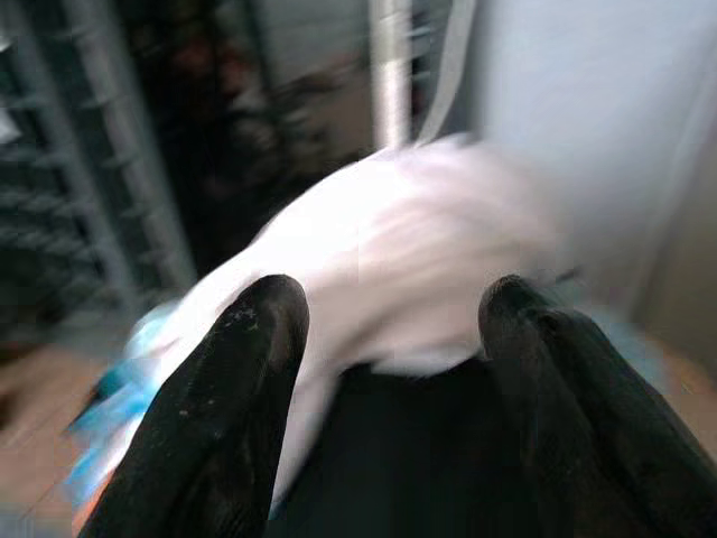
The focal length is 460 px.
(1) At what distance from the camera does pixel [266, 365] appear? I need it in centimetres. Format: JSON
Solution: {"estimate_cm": 6.9}
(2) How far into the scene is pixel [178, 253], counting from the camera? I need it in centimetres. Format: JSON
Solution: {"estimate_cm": 107.7}
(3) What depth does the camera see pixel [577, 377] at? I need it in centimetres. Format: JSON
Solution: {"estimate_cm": 6.6}
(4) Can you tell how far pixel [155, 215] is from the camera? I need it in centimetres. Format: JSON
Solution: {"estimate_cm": 105.9}
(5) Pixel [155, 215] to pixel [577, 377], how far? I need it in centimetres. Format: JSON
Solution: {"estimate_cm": 112.8}
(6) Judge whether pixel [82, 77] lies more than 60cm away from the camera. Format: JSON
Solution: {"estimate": true}
